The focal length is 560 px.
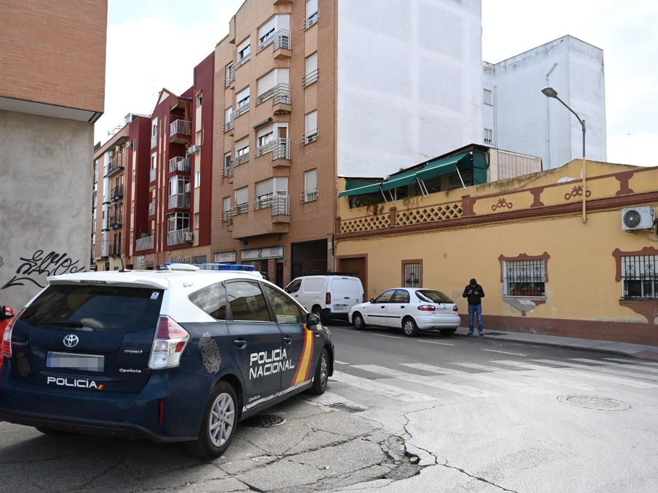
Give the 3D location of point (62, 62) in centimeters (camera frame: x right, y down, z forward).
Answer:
(-575, -398, 1209)

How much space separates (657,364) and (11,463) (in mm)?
11901

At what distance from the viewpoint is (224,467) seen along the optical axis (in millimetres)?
4628

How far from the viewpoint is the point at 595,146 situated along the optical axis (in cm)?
3663

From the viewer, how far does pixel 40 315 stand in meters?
4.73

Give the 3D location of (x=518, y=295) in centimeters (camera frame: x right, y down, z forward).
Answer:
(616, 158, 1797)

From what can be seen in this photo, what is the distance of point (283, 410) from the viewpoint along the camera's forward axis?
21.4 feet

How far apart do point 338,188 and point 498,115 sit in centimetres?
1866

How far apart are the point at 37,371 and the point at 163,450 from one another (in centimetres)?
127

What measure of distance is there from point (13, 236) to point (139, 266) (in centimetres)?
3934

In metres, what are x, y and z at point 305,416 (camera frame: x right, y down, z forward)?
(-0.26, 1.92, 6.26)

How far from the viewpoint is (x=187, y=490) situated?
13.5 feet

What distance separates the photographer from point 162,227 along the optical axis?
4565 cm

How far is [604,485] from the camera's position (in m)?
4.25

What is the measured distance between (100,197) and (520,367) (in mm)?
61817

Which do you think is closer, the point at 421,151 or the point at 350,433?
the point at 350,433

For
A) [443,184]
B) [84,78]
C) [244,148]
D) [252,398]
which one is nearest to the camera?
[252,398]

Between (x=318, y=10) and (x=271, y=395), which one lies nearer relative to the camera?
(x=271, y=395)

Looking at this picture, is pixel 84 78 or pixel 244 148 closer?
pixel 84 78

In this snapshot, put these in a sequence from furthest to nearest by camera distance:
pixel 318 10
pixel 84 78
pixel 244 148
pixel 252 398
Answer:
pixel 244 148 → pixel 318 10 → pixel 84 78 → pixel 252 398

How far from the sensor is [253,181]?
3223cm

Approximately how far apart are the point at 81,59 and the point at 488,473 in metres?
11.9

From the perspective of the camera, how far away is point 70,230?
1276 cm
